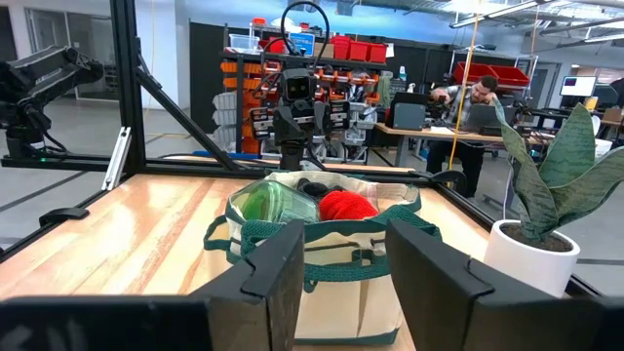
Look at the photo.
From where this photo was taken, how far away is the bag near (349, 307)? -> 11.0 in or so.
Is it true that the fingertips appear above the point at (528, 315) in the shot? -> Yes.
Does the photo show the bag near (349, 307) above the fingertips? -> No.
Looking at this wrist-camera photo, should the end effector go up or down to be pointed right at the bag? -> Looks like down.
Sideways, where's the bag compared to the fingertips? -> It's 0.8 in to the right.
